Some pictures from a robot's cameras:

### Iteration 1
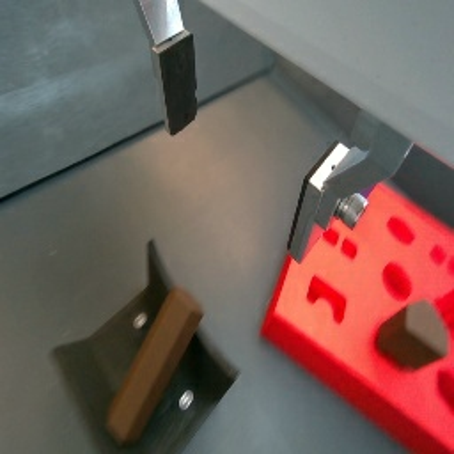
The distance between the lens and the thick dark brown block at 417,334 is 244 millimeters.

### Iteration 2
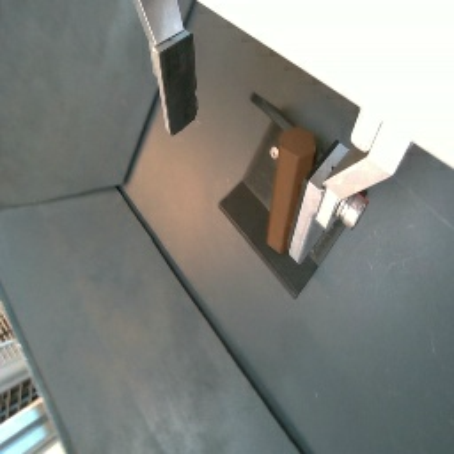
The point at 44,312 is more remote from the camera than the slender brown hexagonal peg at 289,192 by 137 millimeters.
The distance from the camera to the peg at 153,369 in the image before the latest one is 223 millimeters.

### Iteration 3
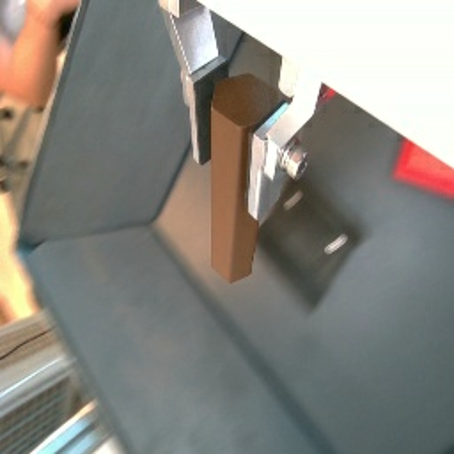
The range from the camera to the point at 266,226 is 427 millimeters.

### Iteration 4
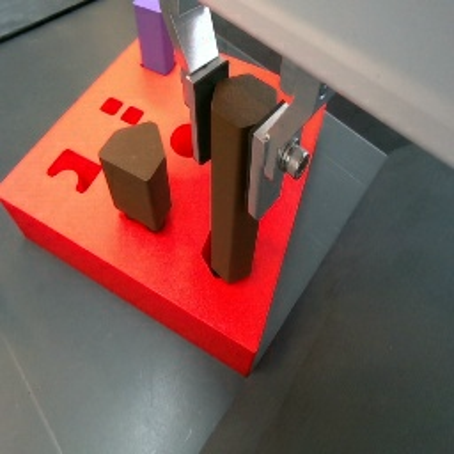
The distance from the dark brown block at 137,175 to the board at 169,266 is 56 millimeters.
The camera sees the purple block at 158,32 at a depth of 273 millimeters.
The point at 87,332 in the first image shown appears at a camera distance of 282 millimeters.
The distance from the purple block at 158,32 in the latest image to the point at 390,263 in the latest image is 260 millimeters.
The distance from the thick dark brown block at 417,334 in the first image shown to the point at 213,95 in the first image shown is 397 millimeters.
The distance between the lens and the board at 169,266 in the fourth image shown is 200 millimeters.
